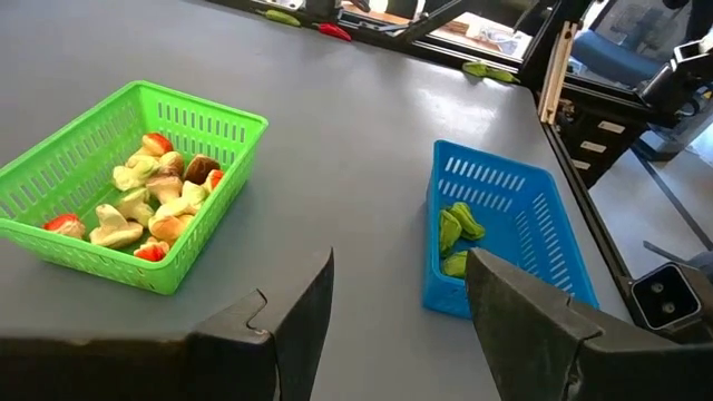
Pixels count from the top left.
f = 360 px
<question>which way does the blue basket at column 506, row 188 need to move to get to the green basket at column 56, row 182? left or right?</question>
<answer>Left.</answer>
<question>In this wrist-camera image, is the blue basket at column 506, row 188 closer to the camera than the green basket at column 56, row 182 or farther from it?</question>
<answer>Farther.</answer>
